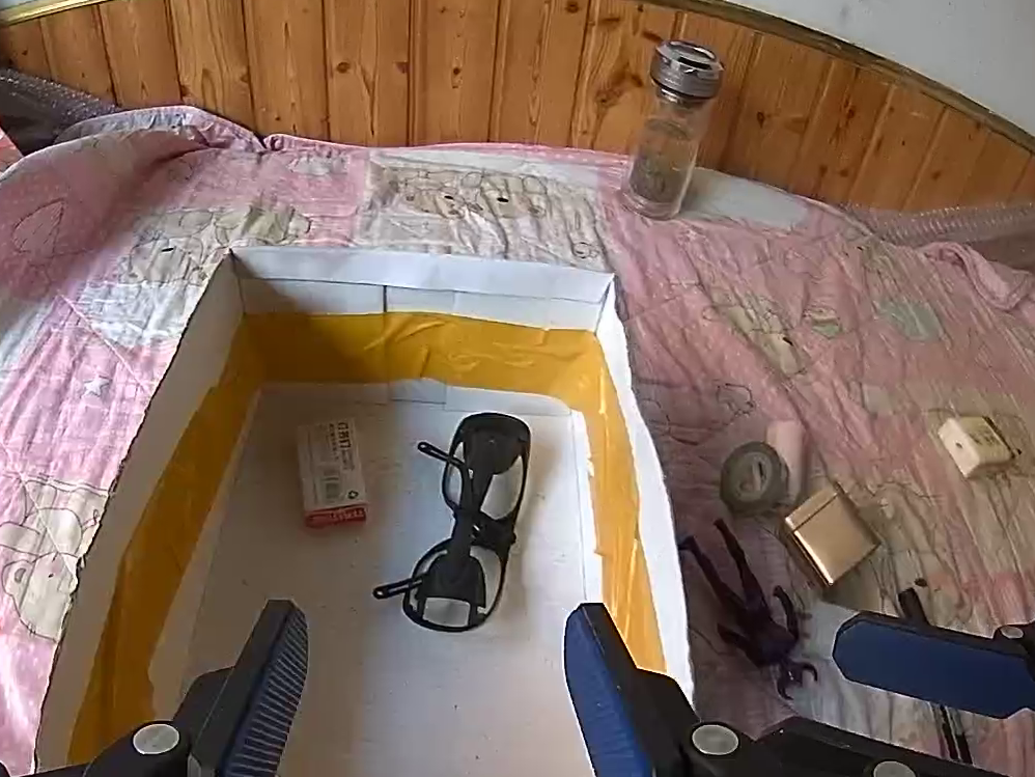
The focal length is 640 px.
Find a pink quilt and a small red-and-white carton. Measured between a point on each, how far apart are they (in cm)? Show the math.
Pink quilt: pixel (850, 309), depth: about 54.1 cm
Small red-and-white carton: pixel (334, 470), depth: about 38.2 cm
Gap in the image plane: about 51.1 cm
Depth gap = 54.1 - 38.2 = 15.9 cm
Total distance = sqrt(gap in the image plane^2 + depth gap^2) = sqrt(51.1^2 + 15.9^2) = 53.5 cm
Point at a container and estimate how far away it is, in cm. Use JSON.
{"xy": [187, 413], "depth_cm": 31.2}
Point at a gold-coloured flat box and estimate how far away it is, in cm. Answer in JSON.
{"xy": [835, 535], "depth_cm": 32.8}
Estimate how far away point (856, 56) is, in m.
0.49
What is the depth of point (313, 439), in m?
0.40
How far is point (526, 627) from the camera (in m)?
0.34
